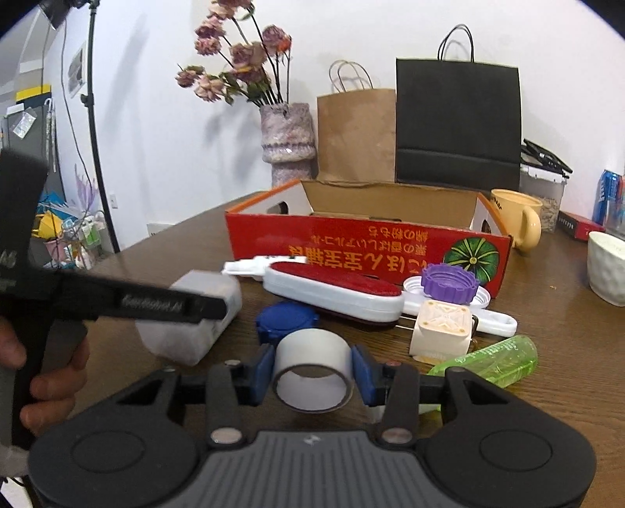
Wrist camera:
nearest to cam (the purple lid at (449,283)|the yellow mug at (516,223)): the purple lid
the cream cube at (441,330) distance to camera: 18.6 cm
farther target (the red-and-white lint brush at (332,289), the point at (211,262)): the point at (211,262)
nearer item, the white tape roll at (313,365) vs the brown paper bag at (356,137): the white tape roll
